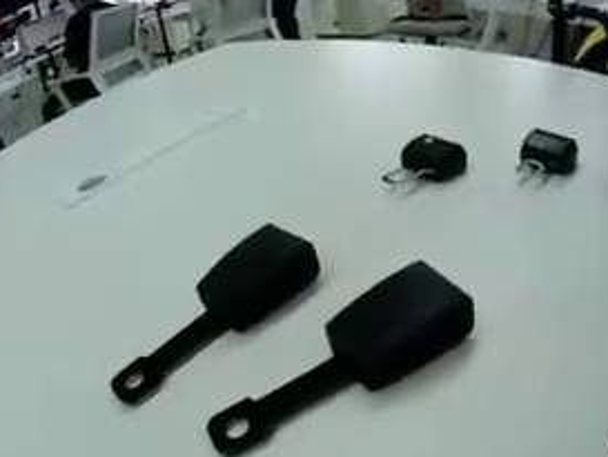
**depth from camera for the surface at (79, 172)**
Somewhere near 60 centimetres.

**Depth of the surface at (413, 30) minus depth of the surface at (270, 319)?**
Estimated 221 centimetres.

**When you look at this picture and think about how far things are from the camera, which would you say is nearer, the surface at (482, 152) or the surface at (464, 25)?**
The surface at (482, 152) is closest.

